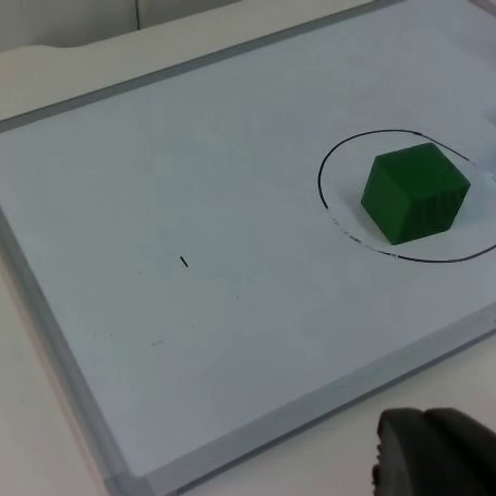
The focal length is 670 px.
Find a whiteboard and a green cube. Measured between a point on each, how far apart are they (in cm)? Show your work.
Whiteboard: at (217, 294), depth ≈ 48.6 cm
Green cube: at (415, 190), depth ≈ 47.8 cm
Difference across the image ≈ 15.8 cm
Depth difference = 48.6 - 47.8 = 0.8 cm
Total distance = √(difference across the image² + depth difference²) = √(15.8² + 0.8²) = 15.8 cm
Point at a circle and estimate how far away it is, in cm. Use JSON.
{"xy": [476, 233], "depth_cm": 51.4}
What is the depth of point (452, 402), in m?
0.43
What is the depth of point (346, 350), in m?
0.45
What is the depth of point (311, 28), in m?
0.71
